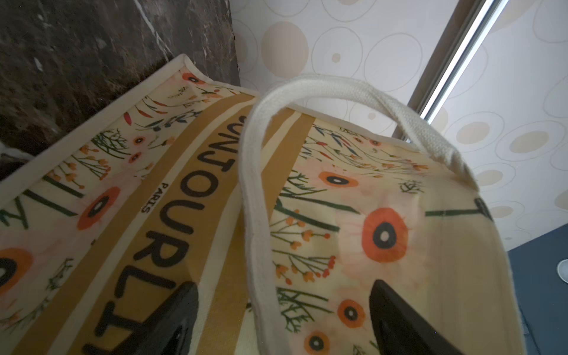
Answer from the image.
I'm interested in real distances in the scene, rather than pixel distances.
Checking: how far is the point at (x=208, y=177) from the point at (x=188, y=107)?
Approx. 99 millimetres
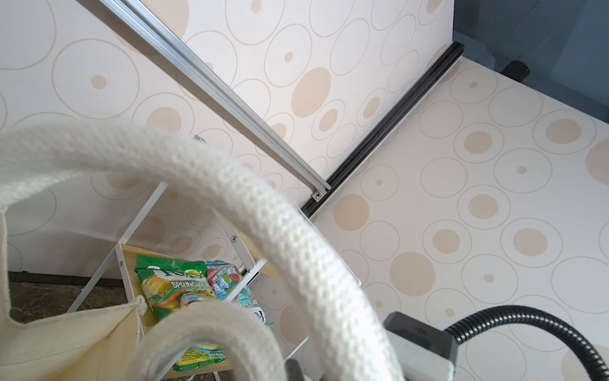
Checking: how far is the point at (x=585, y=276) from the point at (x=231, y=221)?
Approx. 871 millimetres
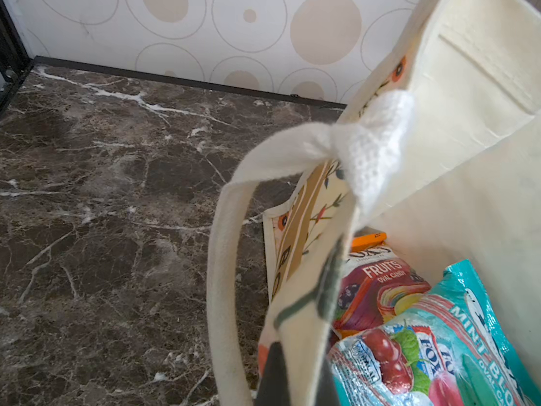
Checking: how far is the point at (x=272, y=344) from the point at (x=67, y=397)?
Approx. 283 millimetres
